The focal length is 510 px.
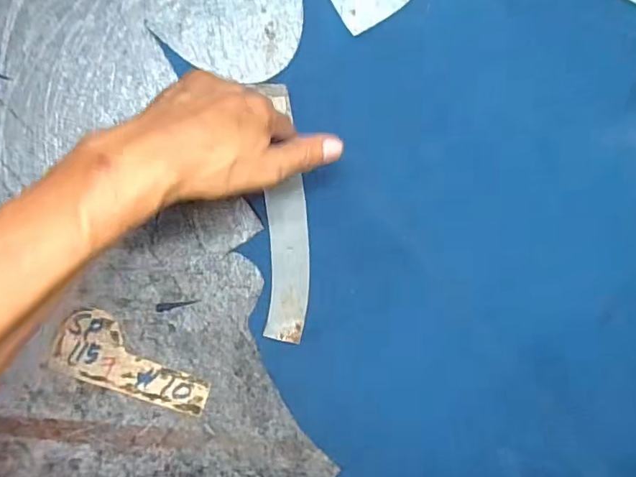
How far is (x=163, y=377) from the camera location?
1.387 feet

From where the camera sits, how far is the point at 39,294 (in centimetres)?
24.1

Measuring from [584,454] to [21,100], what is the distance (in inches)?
22.02

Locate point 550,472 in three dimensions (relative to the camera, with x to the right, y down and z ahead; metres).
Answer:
(0.210, 0.211, 0.448)

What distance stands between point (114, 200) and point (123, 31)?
222 millimetres

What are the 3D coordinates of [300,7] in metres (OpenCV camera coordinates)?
(-0.014, -0.191, 0.420)

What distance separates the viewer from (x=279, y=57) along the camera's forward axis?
421mm

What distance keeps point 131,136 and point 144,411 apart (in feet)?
0.821

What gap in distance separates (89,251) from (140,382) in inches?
8.23

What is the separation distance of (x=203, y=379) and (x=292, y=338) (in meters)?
0.081

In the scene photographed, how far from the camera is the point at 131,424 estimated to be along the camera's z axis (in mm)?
419

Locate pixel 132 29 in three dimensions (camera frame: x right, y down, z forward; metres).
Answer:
(-0.148, -0.168, 0.413)

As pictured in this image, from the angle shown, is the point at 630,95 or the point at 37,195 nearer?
the point at 37,195

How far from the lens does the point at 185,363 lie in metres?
0.425

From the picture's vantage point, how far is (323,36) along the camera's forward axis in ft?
1.389

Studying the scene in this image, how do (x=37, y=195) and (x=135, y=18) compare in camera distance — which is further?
(x=135, y=18)

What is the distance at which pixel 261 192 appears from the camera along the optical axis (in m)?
0.420

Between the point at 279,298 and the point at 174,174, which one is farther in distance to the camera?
the point at 279,298

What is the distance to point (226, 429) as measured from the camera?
1.398ft

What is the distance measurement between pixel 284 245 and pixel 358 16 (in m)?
0.200

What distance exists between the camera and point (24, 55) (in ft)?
1.345
